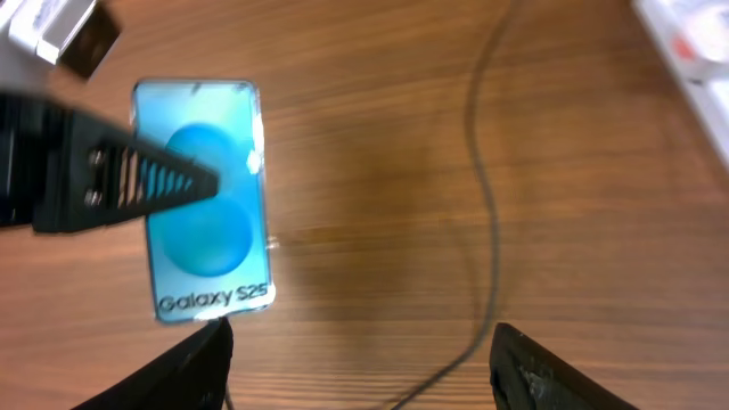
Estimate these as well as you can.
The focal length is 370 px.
tool-frame up/down offset to the phone (centimeters; use signs: + is up) ... 2.8
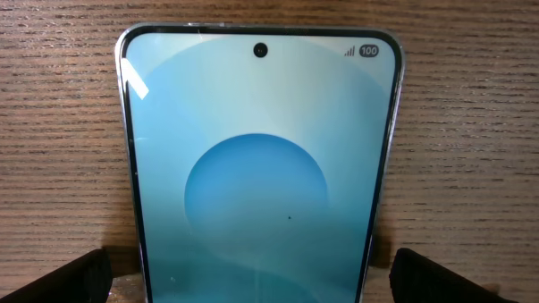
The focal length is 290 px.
tool-frame up/down offset to the phone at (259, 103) (centimeters; positive means up) ... 5.3
